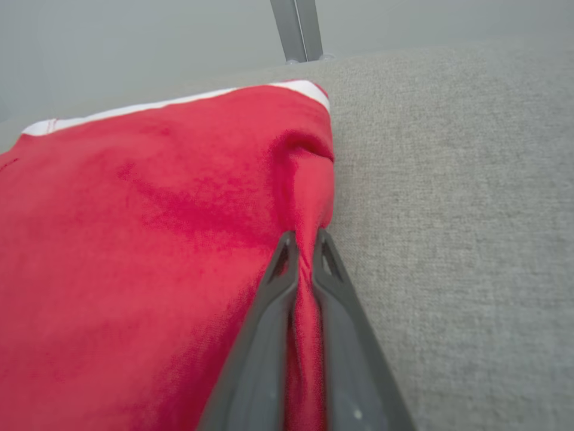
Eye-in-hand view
In this photo, of the spot at 439,185 and the spot at 238,34, the more distant one is the spot at 238,34.
The depth gap between the spot at 533,209 and the farther spot at 479,145 is 3 centimeters.
The estimated depth of the spot at 535,214 from the camera is 10 centimeters.
The distance from the camera to the spot at 403,310 is 10 centimeters.
The spot at 419,161 lies at roughly 13 centimeters from the camera.
